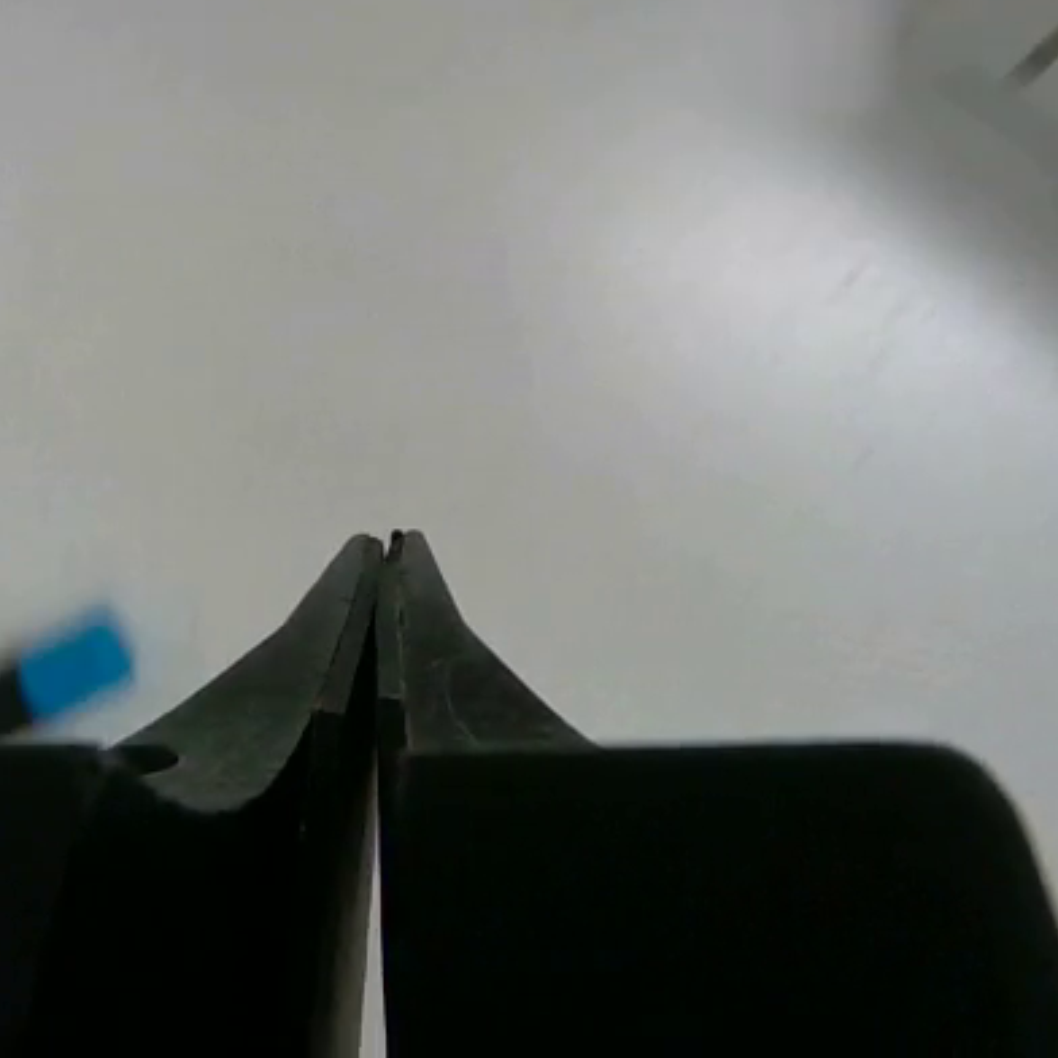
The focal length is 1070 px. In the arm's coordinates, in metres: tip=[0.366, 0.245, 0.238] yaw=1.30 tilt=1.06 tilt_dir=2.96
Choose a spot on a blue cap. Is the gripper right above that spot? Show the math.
Blue cap: at (71, 665)
Where the gripper would land: (508, 584)
Gap right in the image ≈ -0.142 m
Gap up in the image ≈ -0.025 m
Image right, in the arm's axes = (cos(yaw), sin(yaw)) = (cos(1.30), sin(1.30)) = (0.267, 0.964)
Image up, in the arm's axes = (-sin(yaw), cos(yaw)) = (-0.964, 0.267)
Move = gap right * image right + gap up * image up = -0.142 * (0.267, 0.964) + (-0.025) * (-0.964, 0.267) = (-0.014, -0.144) m
New position = tip + move = (0.366, 0.245) + (-0.014, -0.144) = (0.352, 0.101) m
Length of the move = sqrt((-0.014)^2 + (-0.144)^2) = 0.145 m
Lined up (within 0.02 m)? 0.145 >= 0.02, so no
